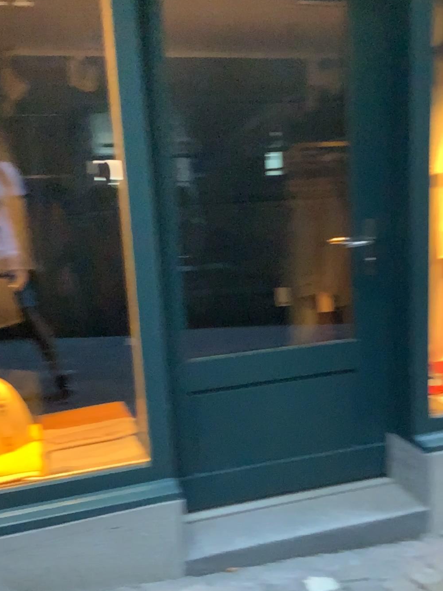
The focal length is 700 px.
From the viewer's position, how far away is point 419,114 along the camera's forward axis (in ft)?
7.99

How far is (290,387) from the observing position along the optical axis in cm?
261

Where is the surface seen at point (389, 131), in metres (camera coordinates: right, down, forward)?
(0.61, -0.59, 2.56)

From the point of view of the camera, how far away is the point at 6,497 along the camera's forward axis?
219 centimetres

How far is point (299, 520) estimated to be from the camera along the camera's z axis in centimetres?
248

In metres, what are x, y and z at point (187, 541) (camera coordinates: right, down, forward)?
(-0.12, 0.84, 2.36)

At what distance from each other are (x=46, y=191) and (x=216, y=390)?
0.91m

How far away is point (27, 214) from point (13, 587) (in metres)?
1.14

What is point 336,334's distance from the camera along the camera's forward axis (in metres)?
2.72

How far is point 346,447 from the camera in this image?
2694 mm

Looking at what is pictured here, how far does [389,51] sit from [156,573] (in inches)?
76.9

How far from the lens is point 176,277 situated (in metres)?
2.38

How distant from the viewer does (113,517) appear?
7.22 ft

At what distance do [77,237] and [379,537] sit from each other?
1470 millimetres

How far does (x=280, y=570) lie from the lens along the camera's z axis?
228cm

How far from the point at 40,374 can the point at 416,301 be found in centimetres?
143

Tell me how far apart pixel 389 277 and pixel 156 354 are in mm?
956

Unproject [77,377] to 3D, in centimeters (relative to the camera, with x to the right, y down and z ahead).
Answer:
(-60, 34, 293)
